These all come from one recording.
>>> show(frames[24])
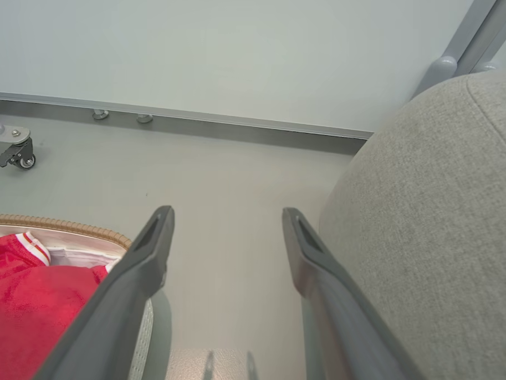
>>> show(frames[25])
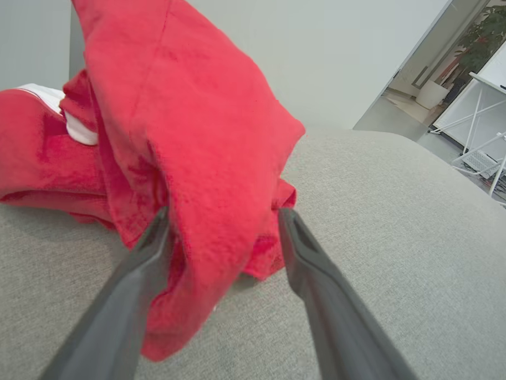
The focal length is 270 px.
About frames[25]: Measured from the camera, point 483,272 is 37.5 centimeters away.
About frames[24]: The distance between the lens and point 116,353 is 5.8 centimeters.
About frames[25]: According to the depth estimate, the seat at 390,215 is 37.7 centimeters from the camera.
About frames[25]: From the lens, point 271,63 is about 69.5 centimeters away.
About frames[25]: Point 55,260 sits 15.8 centimeters from the camera.
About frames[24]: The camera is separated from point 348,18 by 41.6 centimeters.
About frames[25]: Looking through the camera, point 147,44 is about 11.8 centimeters away.
